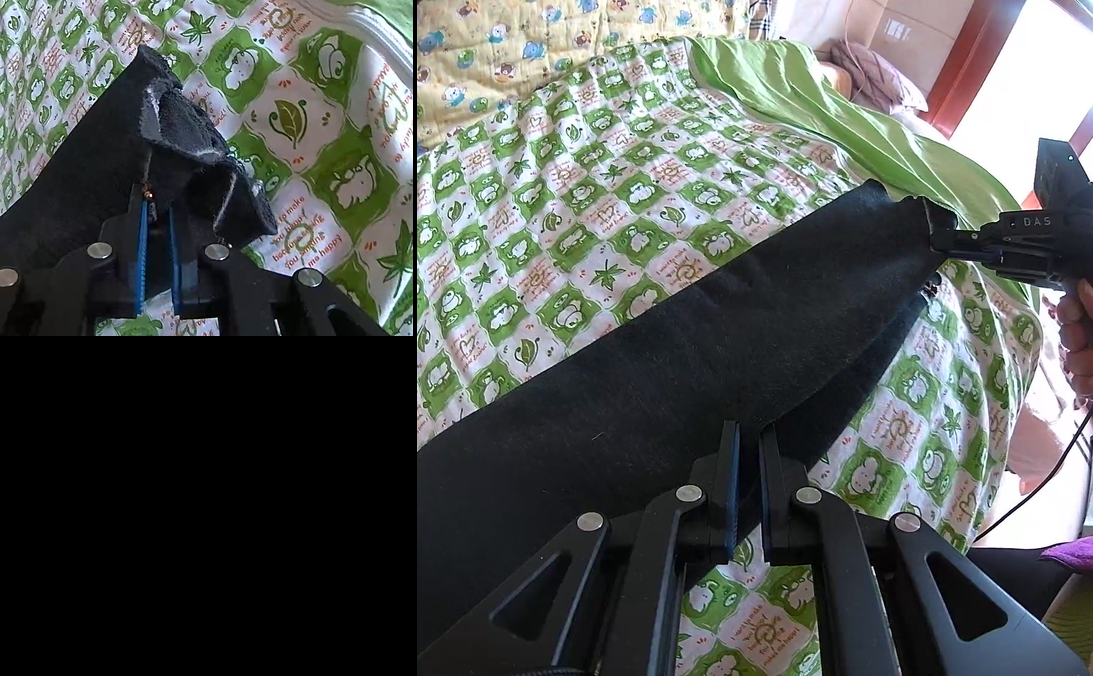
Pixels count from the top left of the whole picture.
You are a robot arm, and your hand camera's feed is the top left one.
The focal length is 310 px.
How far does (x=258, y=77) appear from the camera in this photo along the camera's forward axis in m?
0.173

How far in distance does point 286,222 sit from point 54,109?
0.810 feet

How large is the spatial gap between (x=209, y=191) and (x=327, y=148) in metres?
0.065

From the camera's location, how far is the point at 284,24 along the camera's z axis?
16.8 centimetres

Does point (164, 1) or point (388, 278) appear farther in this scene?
point (164, 1)

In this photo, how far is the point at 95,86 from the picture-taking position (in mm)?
245

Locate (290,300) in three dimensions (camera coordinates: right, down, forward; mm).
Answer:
(24, 36, 75)

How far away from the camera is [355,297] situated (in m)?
0.123

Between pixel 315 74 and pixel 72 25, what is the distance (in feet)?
0.853

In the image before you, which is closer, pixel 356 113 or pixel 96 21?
pixel 356 113

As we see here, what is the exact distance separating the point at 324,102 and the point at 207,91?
0.076m

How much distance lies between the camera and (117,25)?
9.42 inches

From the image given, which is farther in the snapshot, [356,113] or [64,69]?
[64,69]

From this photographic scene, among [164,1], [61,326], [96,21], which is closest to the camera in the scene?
[61,326]

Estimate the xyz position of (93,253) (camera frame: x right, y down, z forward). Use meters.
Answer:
(-0.030, 0.025, 0.079)

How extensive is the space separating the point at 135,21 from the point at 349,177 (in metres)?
0.203

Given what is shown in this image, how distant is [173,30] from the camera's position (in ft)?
0.691

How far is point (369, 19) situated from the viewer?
0.114 meters

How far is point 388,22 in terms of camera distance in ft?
0.366

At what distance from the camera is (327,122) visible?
0.147m

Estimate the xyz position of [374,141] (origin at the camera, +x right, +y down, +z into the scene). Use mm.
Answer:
(77, -9, 124)

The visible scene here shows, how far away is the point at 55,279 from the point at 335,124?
138 millimetres

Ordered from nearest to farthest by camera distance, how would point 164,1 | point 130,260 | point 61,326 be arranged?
point 61,326
point 130,260
point 164,1
